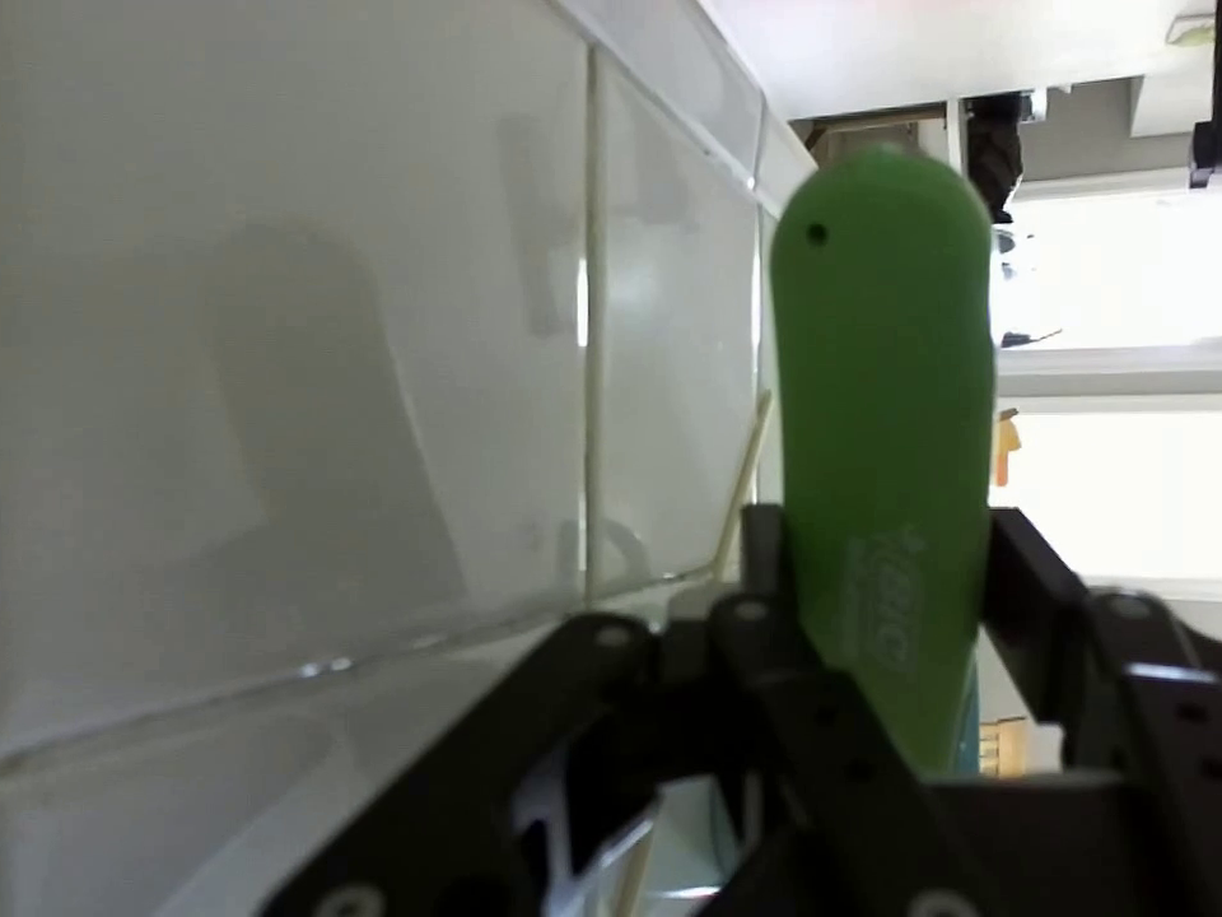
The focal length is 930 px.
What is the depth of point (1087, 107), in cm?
475.6
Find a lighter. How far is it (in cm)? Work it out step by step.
Pixel: (886, 371)
Endpoints: (781, 466), (990, 459)
Span in pixels = sqrt((990 - 781)**2 + (466 - 459)**2) = 209 px
True span ~ 3.3 cm
Depth = focal length * true span / span in pixels = 930 * 3.3 / 209 = 14.7 cm
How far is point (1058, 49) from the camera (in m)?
3.198
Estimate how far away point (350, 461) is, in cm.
12.0
